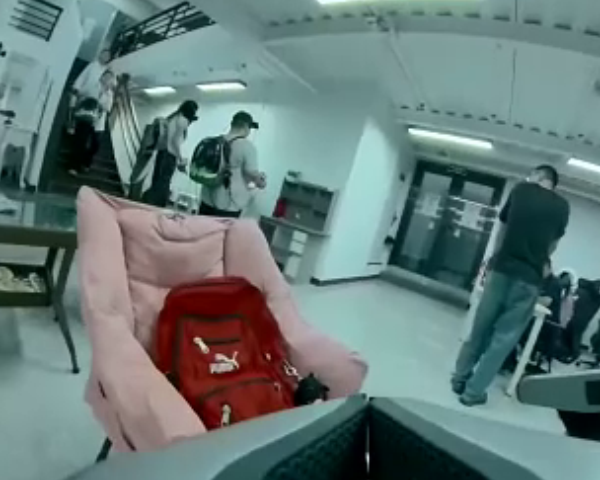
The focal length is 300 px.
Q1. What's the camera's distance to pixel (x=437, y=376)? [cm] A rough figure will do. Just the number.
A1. 222

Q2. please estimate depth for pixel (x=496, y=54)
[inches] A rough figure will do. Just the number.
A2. 87

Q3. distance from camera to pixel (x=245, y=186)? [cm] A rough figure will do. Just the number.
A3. 279

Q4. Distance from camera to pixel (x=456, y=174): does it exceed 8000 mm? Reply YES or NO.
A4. NO.

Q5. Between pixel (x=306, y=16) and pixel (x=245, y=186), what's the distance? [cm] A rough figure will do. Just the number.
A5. 196

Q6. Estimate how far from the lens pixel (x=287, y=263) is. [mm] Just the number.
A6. 3890

